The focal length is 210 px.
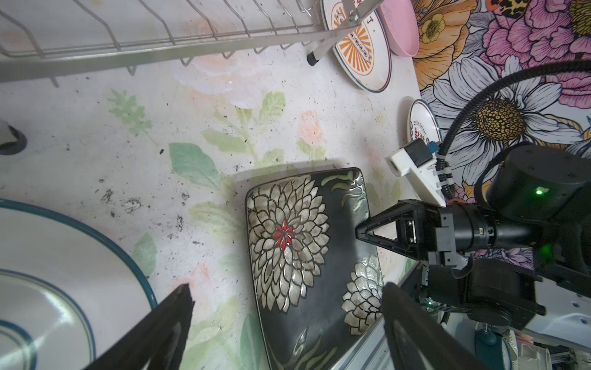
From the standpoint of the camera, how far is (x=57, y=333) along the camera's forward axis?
128 millimetres

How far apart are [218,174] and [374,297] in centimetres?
26.5

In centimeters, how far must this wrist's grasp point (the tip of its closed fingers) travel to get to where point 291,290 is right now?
14.4

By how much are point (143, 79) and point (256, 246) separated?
17.1 centimetres

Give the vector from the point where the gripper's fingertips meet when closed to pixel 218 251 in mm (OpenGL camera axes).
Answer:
(-64, -12, -98)

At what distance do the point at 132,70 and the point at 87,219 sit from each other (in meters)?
0.113

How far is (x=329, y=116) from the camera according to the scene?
315mm

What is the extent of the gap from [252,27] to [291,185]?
0.597 ft

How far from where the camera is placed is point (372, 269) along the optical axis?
301mm

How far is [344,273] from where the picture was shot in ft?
0.897

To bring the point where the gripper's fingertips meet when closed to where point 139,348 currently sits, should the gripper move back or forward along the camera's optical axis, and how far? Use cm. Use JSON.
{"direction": "back", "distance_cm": 3.3}

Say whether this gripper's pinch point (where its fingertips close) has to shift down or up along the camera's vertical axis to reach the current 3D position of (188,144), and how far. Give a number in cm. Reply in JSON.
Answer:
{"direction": "up", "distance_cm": 7.9}

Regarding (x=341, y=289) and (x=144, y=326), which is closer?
(x=144, y=326)

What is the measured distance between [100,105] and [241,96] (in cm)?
11.9

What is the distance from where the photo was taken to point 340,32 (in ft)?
0.794

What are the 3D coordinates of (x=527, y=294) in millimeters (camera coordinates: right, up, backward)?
(348, -158, -302)

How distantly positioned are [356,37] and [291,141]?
264mm

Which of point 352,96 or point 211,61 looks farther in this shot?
point 352,96

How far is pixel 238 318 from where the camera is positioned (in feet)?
0.641

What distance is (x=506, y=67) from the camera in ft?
1.618

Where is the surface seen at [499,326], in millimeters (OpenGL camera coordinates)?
(328, -215, -323)

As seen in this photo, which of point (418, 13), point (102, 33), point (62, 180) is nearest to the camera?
point (62, 180)

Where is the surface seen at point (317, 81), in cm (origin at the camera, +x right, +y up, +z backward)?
(4.4, 13.4, -30.9)

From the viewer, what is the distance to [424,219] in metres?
0.264

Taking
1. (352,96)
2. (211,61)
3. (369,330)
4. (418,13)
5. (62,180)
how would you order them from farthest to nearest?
(418,13), (352,96), (369,330), (211,61), (62,180)

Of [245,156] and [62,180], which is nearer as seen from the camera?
[62,180]

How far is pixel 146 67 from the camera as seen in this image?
17.7 centimetres
